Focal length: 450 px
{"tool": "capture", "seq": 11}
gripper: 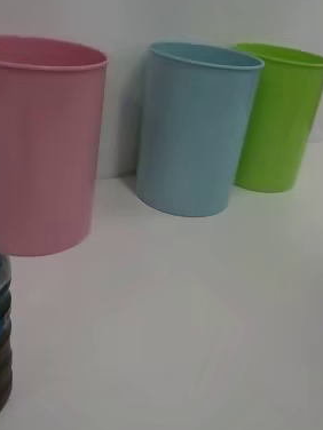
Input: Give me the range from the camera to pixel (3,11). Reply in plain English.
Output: It's 519 millimeters away.
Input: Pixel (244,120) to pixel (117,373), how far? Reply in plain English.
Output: The distance is about 384 millimeters.
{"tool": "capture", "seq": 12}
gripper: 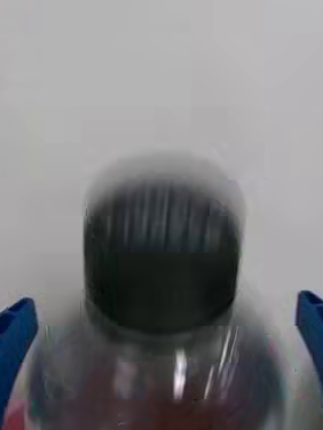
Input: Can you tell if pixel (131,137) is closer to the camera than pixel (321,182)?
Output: Yes
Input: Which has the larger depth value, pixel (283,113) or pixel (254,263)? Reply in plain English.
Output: That's pixel (254,263).
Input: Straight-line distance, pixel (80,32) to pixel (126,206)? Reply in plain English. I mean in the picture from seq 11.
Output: roughly 251 millimeters
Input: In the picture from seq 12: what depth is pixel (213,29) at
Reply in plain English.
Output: Maybe 193 millimeters.
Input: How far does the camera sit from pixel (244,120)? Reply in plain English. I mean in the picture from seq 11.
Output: Around 624 millimeters.
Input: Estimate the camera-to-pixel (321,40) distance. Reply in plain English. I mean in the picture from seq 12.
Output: I'd estimate 216 millimeters.
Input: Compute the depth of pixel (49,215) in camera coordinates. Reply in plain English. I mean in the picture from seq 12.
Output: Roughly 210 millimeters.
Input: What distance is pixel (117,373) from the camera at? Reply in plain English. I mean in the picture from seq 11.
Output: The camera is 396 millimeters from pixel (117,373).
